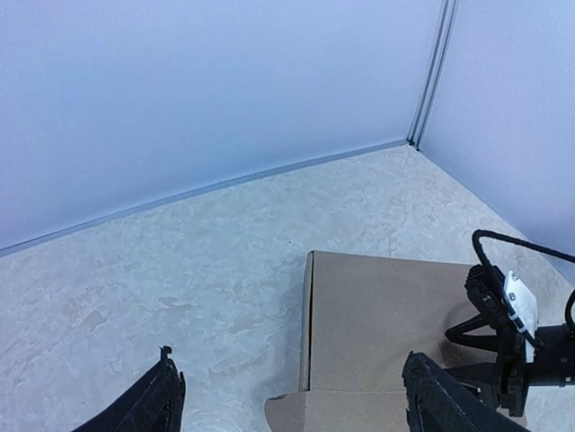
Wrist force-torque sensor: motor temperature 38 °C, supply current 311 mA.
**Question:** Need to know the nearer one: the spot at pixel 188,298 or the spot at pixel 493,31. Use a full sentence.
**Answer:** Comparing the spot at pixel 188,298 with the spot at pixel 493,31, the nearer to the camera is the spot at pixel 188,298.

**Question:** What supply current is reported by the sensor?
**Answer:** 311 mA

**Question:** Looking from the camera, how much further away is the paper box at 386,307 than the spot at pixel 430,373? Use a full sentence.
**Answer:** With the spot at pixel 430,373 set to zero depth, the paper box at 386,307 sits at 26.5 cm.

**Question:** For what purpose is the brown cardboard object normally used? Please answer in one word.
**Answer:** Packaging

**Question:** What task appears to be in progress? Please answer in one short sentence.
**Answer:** A robot appears to be handling the flaps of a cardboard box.

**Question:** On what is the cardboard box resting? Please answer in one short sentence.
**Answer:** The cardboard box is resting on the pale, mottled surface.

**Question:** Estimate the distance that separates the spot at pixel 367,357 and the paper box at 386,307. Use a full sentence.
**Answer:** The distance of the spot at pixel 367,357 from the paper box at 386,307 is about 6.9 cm.

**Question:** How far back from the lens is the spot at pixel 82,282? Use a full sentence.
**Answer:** The picture puts the spot at pixel 82,282 at a depth of 40.0 cm.

